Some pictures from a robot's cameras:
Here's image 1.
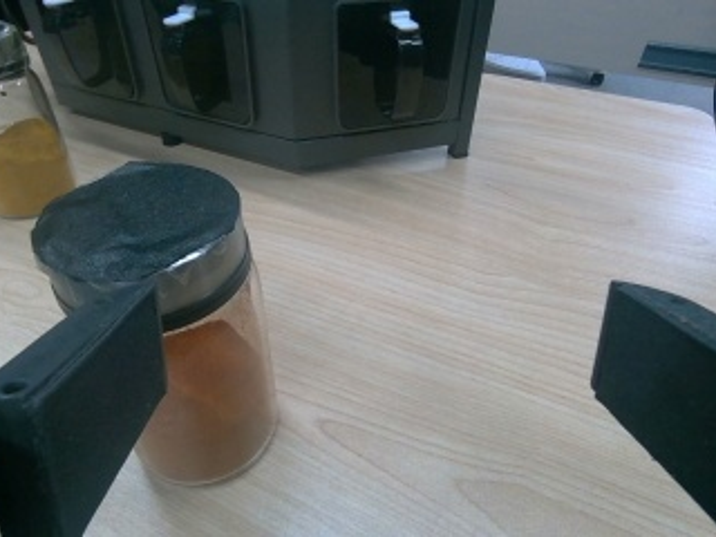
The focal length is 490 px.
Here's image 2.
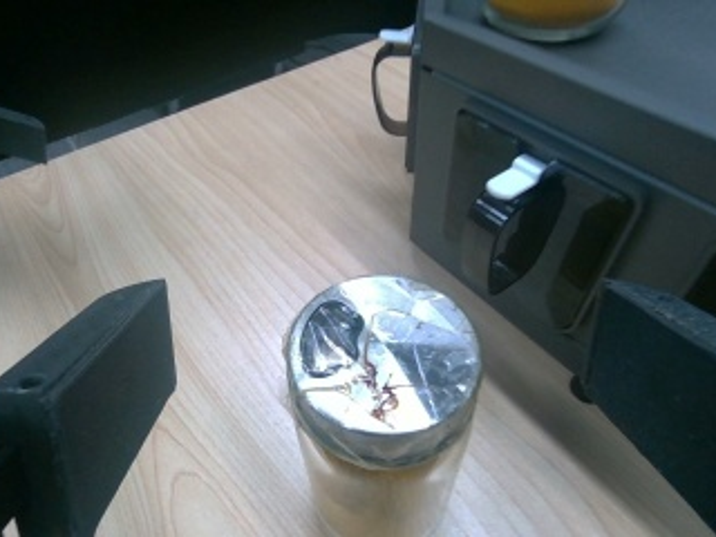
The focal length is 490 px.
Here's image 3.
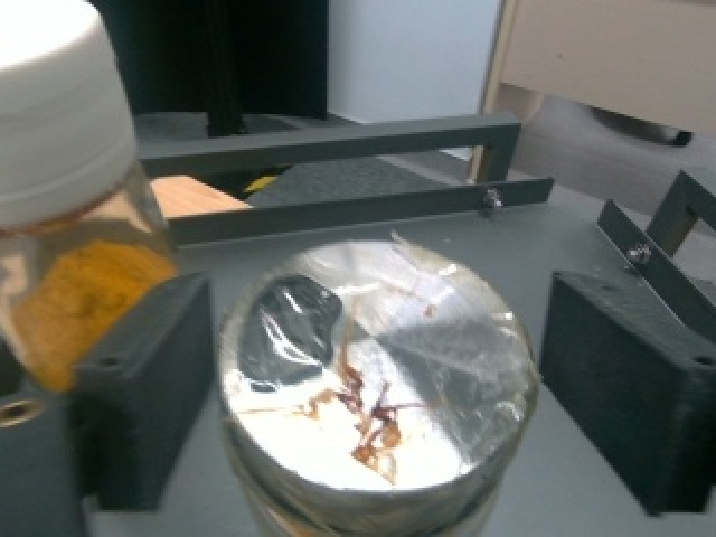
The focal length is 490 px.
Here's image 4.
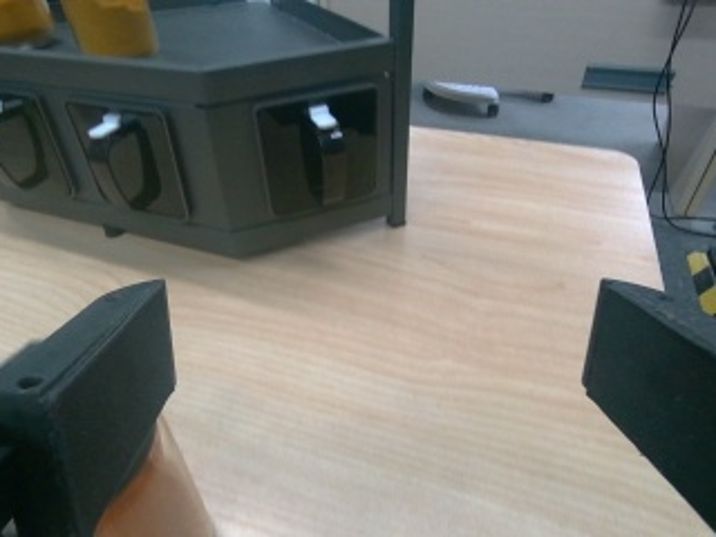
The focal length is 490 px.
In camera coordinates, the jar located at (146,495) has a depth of 0.112 metres.
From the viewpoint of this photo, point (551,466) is 0.209 metres away.
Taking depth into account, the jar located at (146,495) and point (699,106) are 1.535 metres apart.
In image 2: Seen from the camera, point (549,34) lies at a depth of 0.221 metres.
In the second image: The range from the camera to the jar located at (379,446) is 0.122 metres.
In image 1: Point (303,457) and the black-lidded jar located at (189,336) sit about 0.076 metres from each other.
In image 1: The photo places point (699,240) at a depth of 0.282 metres.
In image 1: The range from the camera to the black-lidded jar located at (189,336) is 0.118 metres.
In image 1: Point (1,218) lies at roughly 0.289 metres from the camera.
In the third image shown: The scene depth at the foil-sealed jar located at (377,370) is 0.072 metres.
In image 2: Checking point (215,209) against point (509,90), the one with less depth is point (509,90).
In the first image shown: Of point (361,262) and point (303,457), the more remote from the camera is point (361,262).
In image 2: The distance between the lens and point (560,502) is 0.208 metres.
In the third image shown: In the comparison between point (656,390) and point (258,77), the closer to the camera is point (656,390).
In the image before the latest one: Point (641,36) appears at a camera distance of 1.202 metres.
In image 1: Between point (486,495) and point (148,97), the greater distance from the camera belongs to point (148,97).
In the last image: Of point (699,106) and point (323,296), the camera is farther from point (699,106).
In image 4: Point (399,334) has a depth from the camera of 0.274 metres.
